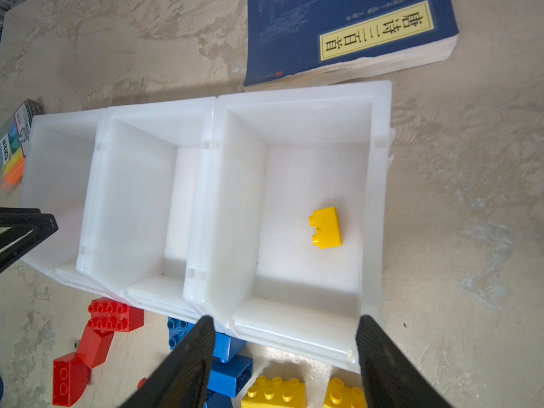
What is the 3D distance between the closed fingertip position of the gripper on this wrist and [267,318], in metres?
0.104

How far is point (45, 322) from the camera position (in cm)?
35.9

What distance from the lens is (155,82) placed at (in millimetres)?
321

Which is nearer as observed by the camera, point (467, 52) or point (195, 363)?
point (195, 363)

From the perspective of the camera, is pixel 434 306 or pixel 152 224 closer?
pixel 434 306

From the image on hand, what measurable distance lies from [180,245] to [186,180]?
7.1 centimetres

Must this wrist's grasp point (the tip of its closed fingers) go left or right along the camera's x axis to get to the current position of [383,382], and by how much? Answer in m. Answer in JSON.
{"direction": "right", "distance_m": 0.030}

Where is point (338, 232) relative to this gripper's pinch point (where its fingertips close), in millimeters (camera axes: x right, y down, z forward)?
(51, -27, 97)

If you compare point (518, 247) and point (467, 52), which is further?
point (467, 52)

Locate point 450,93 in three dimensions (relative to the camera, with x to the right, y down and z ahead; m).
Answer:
(0.150, -0.087, 0.182)

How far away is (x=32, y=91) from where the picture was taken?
1.447ft

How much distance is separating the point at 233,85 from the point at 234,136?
0.125 m

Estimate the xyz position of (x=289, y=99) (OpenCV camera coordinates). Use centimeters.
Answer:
(1.2, -6.6, 15.3)

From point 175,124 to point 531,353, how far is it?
1.059 feet

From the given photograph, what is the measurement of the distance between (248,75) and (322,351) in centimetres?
24.3

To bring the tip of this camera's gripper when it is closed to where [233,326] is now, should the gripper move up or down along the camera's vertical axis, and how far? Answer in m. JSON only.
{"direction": "down", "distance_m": 0.044}

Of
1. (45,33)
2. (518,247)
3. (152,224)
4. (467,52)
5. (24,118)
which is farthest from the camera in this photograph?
(45,33)

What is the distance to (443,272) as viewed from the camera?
0.571ft

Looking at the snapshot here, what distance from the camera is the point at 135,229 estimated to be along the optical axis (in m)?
0.246

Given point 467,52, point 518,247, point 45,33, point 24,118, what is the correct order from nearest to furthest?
point 518,247, point 467,52, point 24,118, point 45,33

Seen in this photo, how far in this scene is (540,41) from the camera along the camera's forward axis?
0.531ft

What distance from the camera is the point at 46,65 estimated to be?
1.415ft

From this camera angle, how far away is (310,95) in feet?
0.484

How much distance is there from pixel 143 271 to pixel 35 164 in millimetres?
165

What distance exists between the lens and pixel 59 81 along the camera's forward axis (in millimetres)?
411

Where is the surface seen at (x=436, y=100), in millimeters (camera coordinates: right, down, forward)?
(140, -83, 186)

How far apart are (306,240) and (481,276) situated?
0.137 meters
